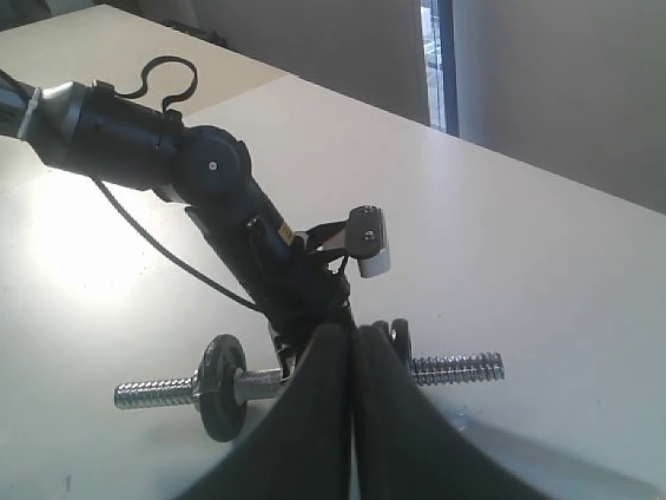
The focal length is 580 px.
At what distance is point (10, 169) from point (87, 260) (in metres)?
0.381

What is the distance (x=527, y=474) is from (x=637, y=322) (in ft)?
0.651

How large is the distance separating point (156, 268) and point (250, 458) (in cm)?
70.7

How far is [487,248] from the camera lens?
67.6 centimetres

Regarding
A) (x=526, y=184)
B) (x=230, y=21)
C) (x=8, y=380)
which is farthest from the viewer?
(x=230, y=21)

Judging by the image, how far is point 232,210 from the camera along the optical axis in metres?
0.410

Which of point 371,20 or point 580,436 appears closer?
point 580,436

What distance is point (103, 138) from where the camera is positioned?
370mm

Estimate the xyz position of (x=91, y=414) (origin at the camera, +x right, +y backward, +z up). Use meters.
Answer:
(-0.236, -0.587, -0.160)

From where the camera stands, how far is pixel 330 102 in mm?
1046

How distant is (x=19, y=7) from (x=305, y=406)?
304.0 cm

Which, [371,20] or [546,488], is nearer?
[546,488]

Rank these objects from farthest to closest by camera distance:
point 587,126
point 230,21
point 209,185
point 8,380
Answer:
point 230,21 → point 587,126 → point 8,380 → point 209,185

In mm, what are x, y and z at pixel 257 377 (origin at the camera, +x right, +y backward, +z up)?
(-65, -515, -111)

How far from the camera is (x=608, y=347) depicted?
1.788ft

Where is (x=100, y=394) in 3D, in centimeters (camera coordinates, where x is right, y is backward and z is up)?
(-23.4, -60.5, -14.5)

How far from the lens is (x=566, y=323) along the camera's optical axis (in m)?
0.573

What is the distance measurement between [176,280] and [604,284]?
48.8 centimetres

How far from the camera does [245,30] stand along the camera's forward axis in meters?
2.016

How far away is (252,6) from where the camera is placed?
1.878 meters

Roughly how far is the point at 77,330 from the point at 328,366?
2.152 feet

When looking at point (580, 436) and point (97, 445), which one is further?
point (97, 445)

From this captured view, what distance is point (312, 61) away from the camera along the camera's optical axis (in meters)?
1.710
